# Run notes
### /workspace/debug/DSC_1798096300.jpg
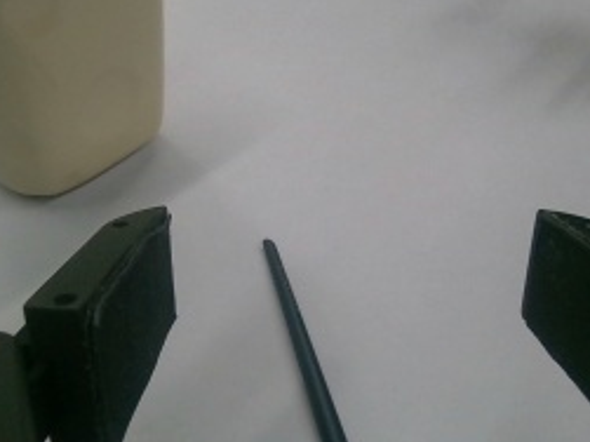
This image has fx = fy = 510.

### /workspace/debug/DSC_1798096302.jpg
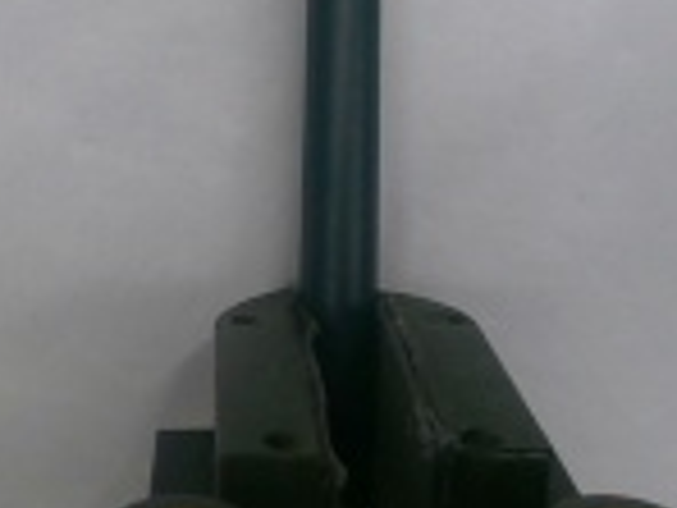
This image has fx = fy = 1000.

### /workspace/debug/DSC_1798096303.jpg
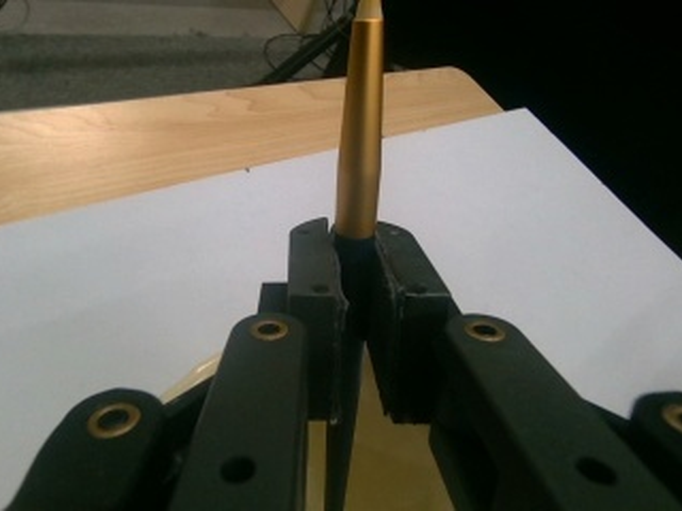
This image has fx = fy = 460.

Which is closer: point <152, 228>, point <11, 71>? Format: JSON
{"answer": "point <152, 228>"}
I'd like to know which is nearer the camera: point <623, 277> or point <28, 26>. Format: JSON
{"answer": "point <623, 277>"}
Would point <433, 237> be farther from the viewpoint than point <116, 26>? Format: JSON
{"answer": false}
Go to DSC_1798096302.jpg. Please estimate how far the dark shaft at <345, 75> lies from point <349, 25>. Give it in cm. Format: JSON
{"answer_cm": 0.4}
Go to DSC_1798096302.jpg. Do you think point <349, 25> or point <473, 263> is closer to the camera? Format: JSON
{"answer": "point <349, 25>"}
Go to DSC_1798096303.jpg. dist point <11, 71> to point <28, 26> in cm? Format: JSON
{"answer_cm": 21.3}
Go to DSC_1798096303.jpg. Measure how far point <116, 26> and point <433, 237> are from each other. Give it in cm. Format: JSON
{"answer_cm": 154.3}
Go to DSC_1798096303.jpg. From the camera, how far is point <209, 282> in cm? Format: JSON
{"answer_cm": 25.6}
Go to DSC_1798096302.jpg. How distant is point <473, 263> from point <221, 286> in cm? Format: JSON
{"answer_cm": 2.8}
